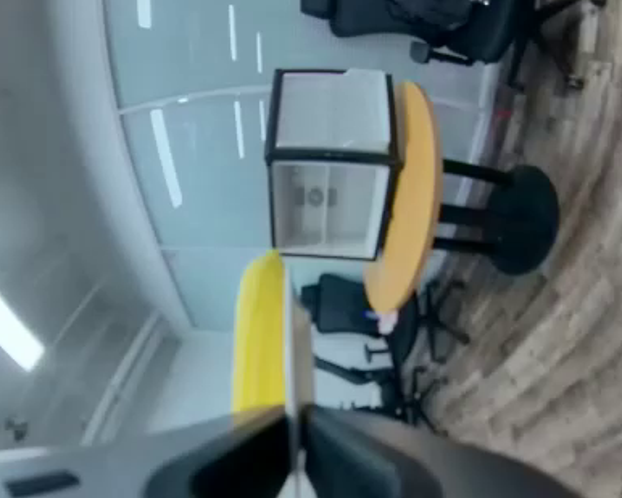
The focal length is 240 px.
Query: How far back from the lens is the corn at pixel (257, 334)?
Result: 5.1 inches.
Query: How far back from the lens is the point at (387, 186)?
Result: 34.1 inches.
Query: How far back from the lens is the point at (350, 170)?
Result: 40.3 inches.
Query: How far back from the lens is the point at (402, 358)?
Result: 54.9 inches.
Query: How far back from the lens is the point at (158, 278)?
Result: 79.2 inches.
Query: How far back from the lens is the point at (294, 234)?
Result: 44.6 inches.
